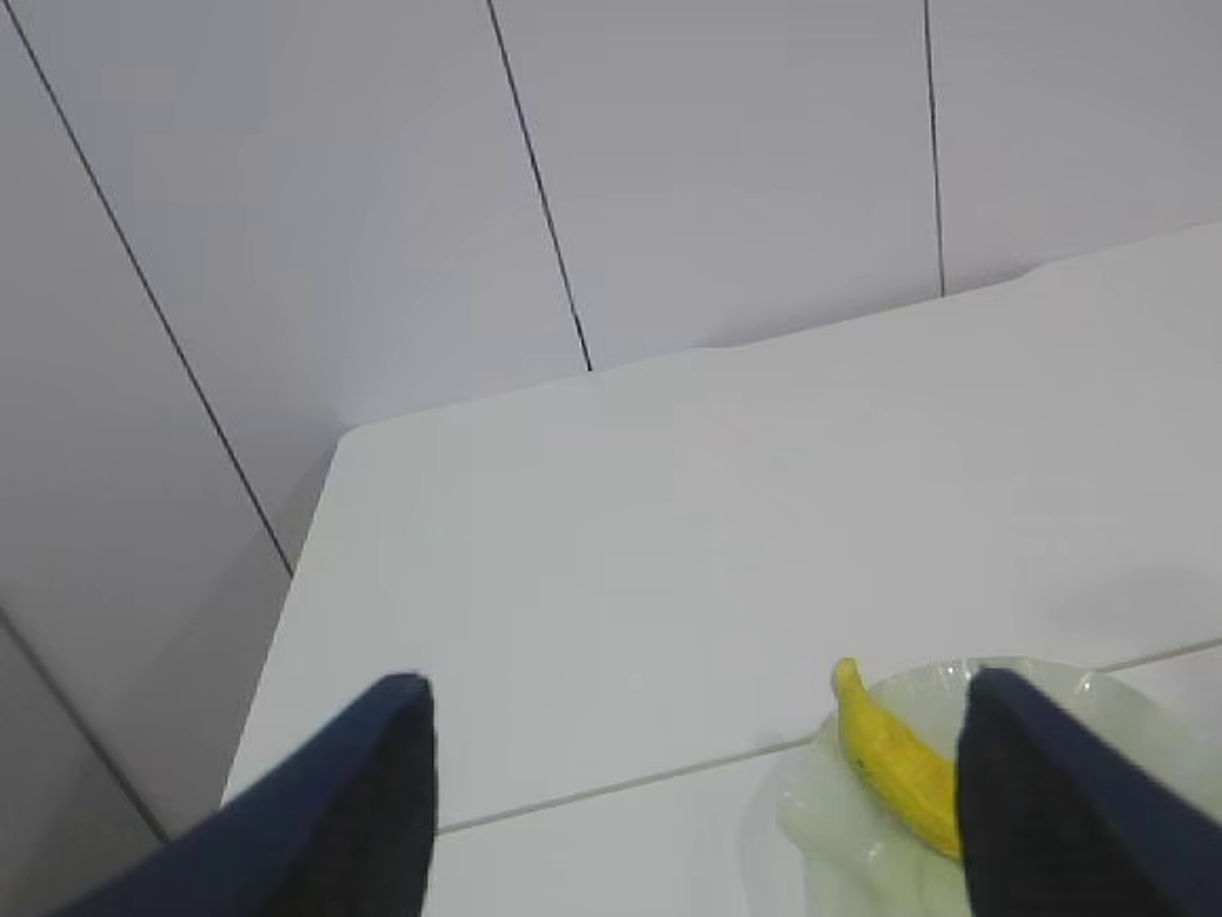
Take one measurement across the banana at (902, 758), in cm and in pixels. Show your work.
Actual size: about 3.6 cm
Opposite edges: (872, 787), (921, 740)
Apparent size = sqrt((921 - 872)^2 + (787 - 740)^2) = 68 px
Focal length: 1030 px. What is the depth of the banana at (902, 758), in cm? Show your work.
Depth = focal length * actual size / apparent size = 1030 * 3.6 / 68 = 54.5 cm
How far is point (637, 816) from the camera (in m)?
0.617
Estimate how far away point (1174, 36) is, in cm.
103.3
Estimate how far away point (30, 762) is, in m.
1.243
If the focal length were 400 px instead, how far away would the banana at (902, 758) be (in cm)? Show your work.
Depth = focal length * actual size / apparent size = 400 * 3.6 / 68 = 21.2 cm
